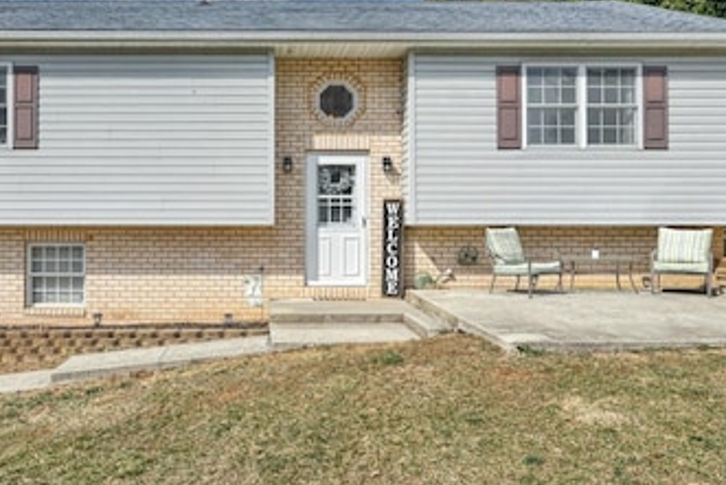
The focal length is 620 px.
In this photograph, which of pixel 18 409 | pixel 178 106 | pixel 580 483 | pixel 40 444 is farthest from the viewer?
pixel 178 106

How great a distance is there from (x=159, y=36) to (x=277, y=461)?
21.8ft

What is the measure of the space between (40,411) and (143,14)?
22.7 ft

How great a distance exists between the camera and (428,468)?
3.82 m

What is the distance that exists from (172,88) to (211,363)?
426 cm

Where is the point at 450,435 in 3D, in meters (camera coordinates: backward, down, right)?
(-4.25, 1.27, 0.55)

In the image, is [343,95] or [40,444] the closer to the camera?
[40,444]

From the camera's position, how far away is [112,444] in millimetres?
4425

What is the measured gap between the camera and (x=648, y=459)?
12.9ft

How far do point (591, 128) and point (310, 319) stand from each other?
5096 mm

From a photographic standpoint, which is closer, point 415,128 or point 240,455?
point 240,455

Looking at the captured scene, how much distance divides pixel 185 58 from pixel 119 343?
4.36 metres

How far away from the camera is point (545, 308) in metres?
8.00

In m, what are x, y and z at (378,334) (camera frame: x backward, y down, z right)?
(-7.75, 1.12, 0.14)

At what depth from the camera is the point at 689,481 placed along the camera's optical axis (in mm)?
3676

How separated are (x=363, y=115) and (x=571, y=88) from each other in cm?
311

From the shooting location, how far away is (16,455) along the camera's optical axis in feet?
14.1

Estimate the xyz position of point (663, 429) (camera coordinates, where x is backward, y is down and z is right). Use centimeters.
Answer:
(-434, 120, 192)

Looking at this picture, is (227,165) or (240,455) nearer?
(240,455)

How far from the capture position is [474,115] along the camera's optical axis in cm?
932

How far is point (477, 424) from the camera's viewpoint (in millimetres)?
4415

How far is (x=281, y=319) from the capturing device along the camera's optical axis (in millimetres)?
8155

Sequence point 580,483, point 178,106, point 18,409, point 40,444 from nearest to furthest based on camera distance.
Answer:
point 580,483 < point 40,444 < point 18,409 < point 178,106
